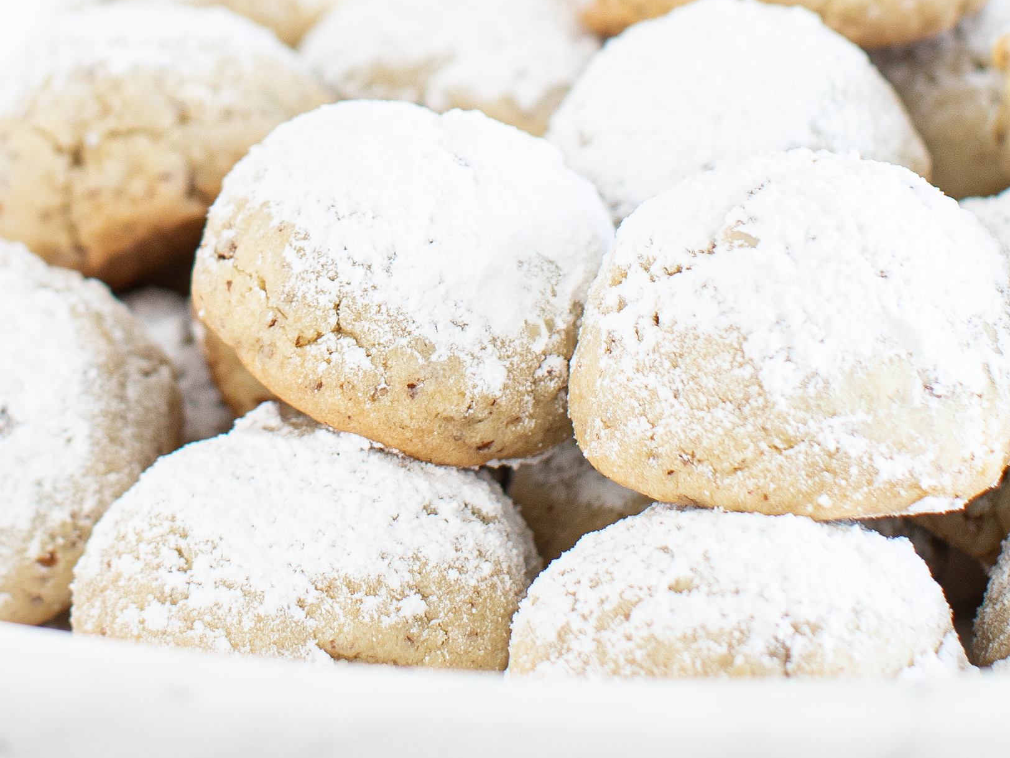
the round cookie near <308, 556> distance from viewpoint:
0.452 m
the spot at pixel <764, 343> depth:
0.445 m
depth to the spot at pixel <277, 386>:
0.470 m
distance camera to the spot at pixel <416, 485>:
0.466 m
